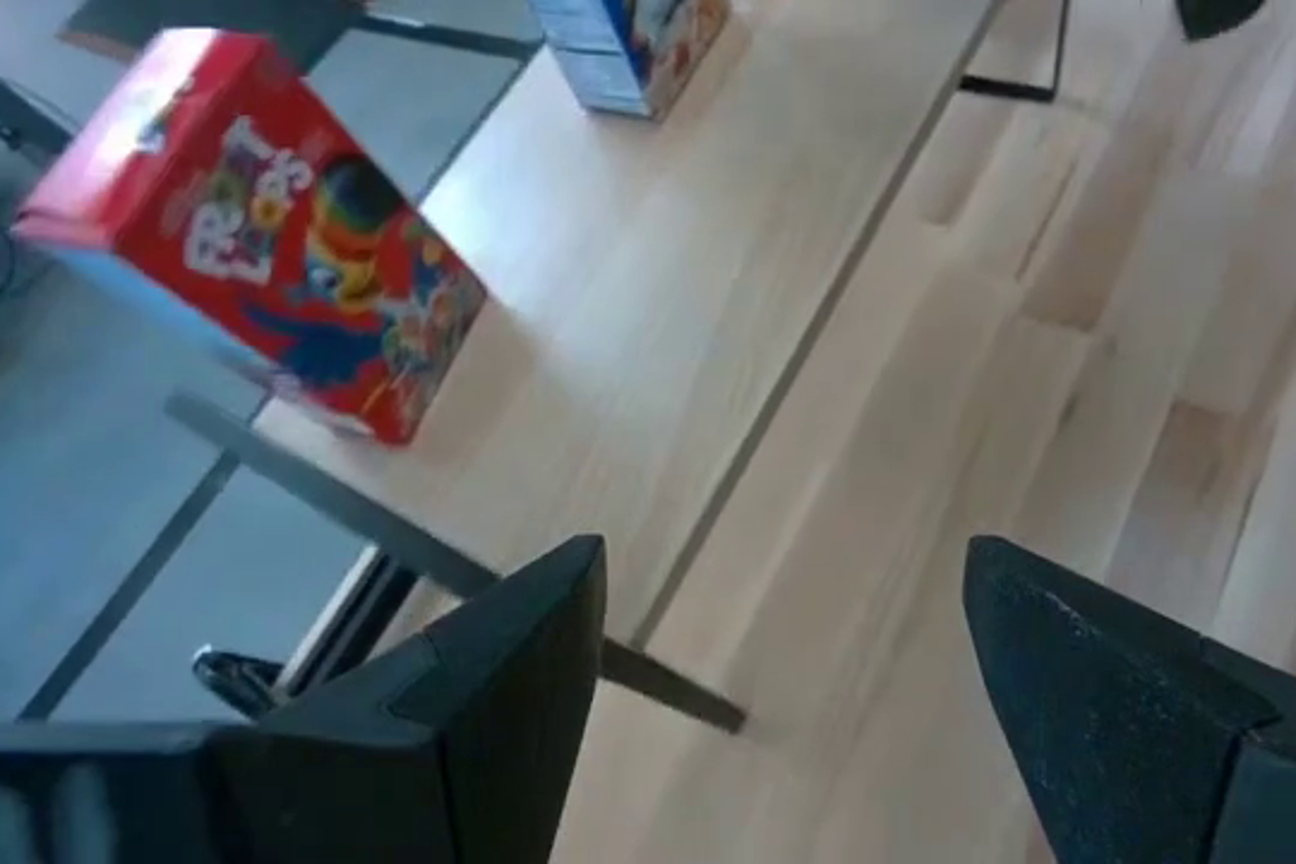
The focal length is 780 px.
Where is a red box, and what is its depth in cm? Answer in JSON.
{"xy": [217, 202], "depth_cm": 20.7}
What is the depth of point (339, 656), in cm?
42.0
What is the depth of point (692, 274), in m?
0.286
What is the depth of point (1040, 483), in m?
0.367
